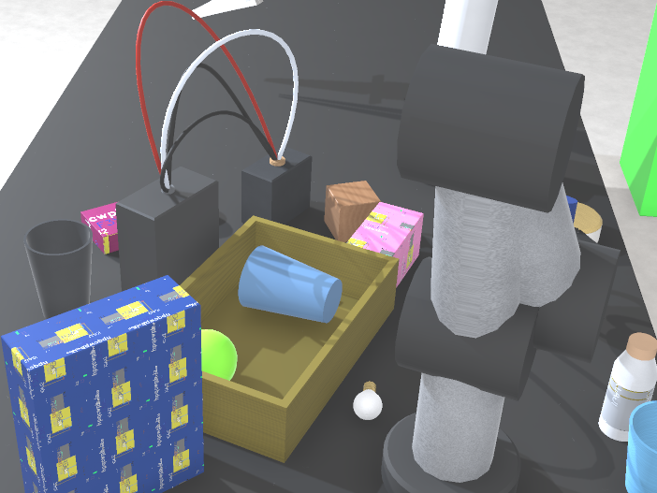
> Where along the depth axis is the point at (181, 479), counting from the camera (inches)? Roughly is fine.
roughly 40 inches
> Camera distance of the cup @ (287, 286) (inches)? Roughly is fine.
roughly 48 inches
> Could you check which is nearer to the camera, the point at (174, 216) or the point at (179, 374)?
the point at (179, 374)
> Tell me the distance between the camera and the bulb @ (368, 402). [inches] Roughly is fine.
roughly 43 inches
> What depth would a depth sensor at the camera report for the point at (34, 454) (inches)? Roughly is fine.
roughly 36 inches
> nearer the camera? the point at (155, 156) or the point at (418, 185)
the point at (155, 156)
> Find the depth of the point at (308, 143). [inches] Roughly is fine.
roughly 65 inches
